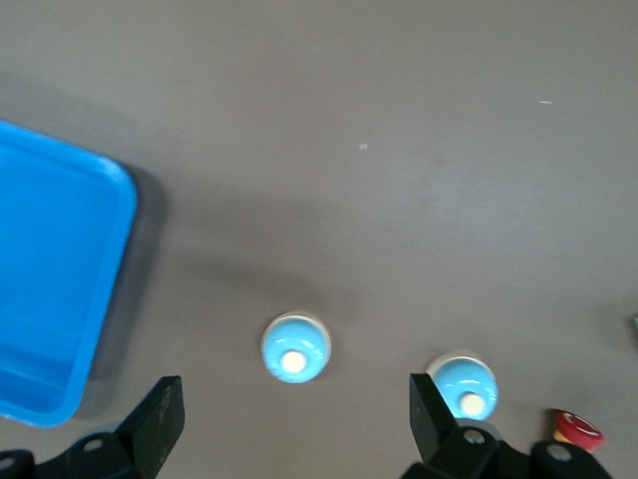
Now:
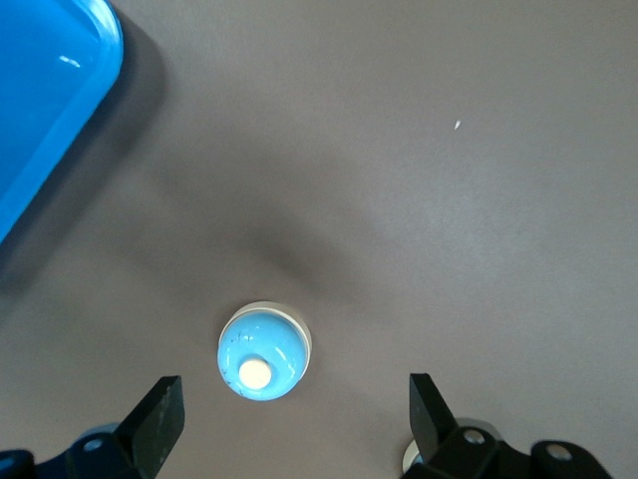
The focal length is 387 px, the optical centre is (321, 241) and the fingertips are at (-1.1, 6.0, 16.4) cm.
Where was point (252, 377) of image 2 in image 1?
[292, 365]
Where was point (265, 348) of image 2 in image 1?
[295, 343]
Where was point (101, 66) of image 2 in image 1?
[124, 202]
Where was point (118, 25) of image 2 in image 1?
[126, 173]
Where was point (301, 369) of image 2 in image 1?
[326, 350]
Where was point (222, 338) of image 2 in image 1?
[263, 346]
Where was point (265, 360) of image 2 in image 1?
[298, 351]
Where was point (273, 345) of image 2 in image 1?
[300, 340]
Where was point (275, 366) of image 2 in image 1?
[306, 353]
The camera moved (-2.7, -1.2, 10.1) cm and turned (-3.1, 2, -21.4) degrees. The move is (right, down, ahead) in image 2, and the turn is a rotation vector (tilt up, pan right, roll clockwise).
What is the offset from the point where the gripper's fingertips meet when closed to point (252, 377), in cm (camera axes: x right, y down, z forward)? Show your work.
Same point in image 1: (292, 365)
Lens distortion: small
Corrected for the turn = (292, 365) rotated by (3.1, -2, 21.4) degrees = (240, 322)
Shift in y = 322 - 377 = -55 px
Pixels from centre = 322 - 241 = 81 px
Depth = (focal length · move down - pixels from centre · move ahead) / shift = (387 · (-1.2) - 81 · 10.1) / (-55) = (-464.4 - 818.1) / (-55) = -1282.5 / (-55) = 23.3 cm
Right of the camera = (x - centre x) · depth / focal length = (252 - 321) · 23.3 / 387 = -4.2 cm
Down from the camera = (y - centre y) · depth / focal length = (377 - 241) · 23.3 / 387 = 8.2 cm
Offset = (right, down, depth) - fingertips = (-4.2, 8.2, 23.3) - (-1.1, 6.0, 16.4) = (-3.1, 2.2, 6.9) cm
Would the fingertips close on that exact spot? no
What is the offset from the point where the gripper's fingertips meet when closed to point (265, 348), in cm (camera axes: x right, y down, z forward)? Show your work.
Same point in image 1: (295, 343)
Lens distortion: small
Corrected for the turn = (295, 343) rotated by (3.1, -2, 21.4) degrees = (251, 303)
Shift in y = 303 - 348 = -45 px
Pixels from centre = 303 - 241 = 62 px
Depth = (focal length · move down - pixels from centre · move ahead) / shift = (387 · (-1.2) - 62 · 10.1) / (-45) = (-464.4 - 626.2) / (-45) = -1090.6 / (-45) = 24.2 cm
Right of the camera = (x - centre x) · depth / focal length = (265 - 321) · 24.2 / 387 = -3.5 cm
Down from the camera = (y - centre y) · depth / focal length = (348 - 241) · 24.2 / 387 = 6.7 cm
Offset = (right, down, depth) - fingertips = (-3.5, 6.7, 24.2) - (-1.1, 6.0, 16.4) = (-2.4, 0.7, 7.8) cm
Would the fingertips close on that exact spot? no
